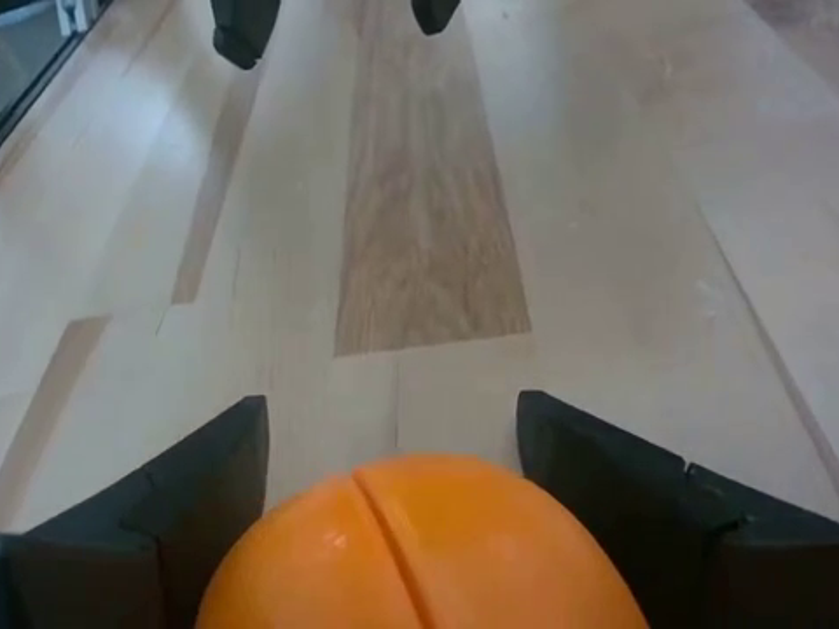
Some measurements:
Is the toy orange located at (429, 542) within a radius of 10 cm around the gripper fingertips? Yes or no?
yes
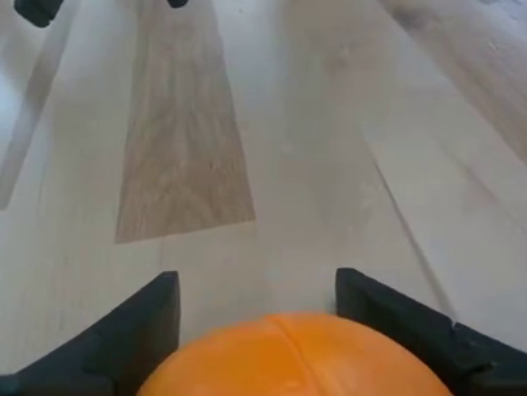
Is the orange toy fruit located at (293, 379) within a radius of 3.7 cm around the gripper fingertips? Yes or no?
no
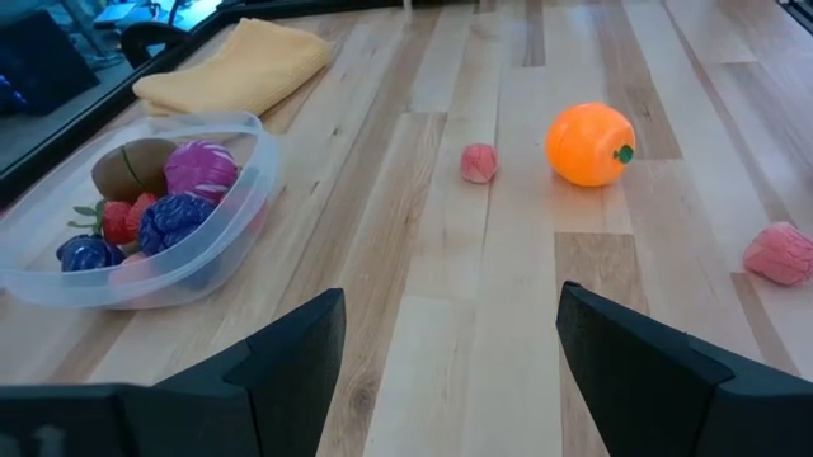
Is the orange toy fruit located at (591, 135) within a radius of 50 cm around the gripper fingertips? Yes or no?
yes
